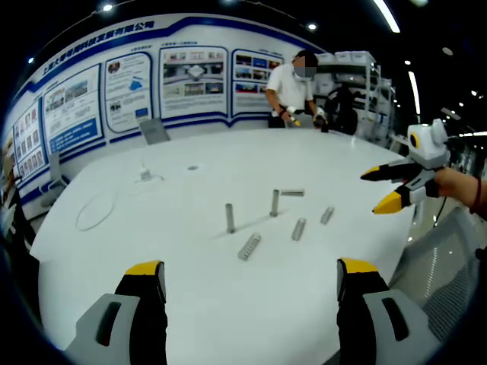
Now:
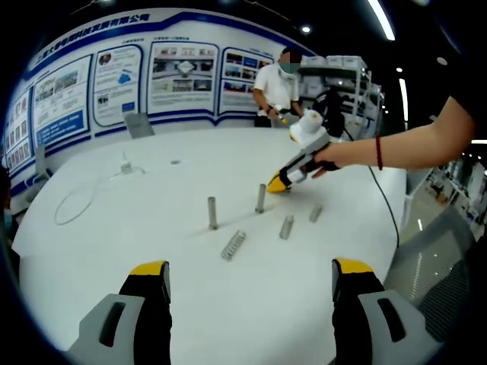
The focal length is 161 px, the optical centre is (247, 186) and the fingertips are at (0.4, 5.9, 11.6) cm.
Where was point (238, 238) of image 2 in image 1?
[254, 240]
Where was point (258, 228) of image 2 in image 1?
[272, 231]
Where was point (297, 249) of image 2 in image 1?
[309, 249]
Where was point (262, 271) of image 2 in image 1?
[275, 271]
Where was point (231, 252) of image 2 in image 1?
[248, 253]
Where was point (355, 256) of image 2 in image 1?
[362, 256]
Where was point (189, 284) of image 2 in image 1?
[207, 284]
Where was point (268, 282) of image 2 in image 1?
[280, 281]
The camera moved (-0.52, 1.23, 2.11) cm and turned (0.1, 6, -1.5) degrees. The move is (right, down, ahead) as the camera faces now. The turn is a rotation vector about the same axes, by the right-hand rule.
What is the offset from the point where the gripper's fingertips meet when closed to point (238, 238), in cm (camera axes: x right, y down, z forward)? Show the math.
Match in image 1: (254, 240)
Lens distortion: small
Corrected for the turn = (254, 240) rotated by (-0.1, -6, 1.5) degrees = (236, 240)
Disparity in x = 236 - 238 = -2 px, too small to triangulate
Estimated depth ≈ 23.8 cm
Right of the camera ≈ -1.4 cm
Down from the camera ≈ 8.0 cm
Offset = (right, down, depth) - fingertips = (-1.4, 8.0, 23.8) - (0.4, 5.9, 11.6) = (-1.8, 2.1, 12.2) cm
Would closing now pinch that exact spot? no
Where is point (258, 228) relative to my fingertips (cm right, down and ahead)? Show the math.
Match in image 1: (272, 231)
Lens distortion: small
Corrected for the turn = (272, 231) rotated by (-0.1, -6, 1.5) degrees = (254, 231)
Disparity in x = 254 - 258 = -4 px, too small to triangulate
Estimated depth ≈ 27.0 cm
Right of the camera ≈ 1.8 cm
Down from the camera ≈ 7.2 cm
Offset = (right, down, depth) - fingertips = (1.8, 7.2, 27.0) - (0.4, 5.9, 11.6) = (1.4, 1.3, 15.4) cm
Would closing now pinch that exact spot? no
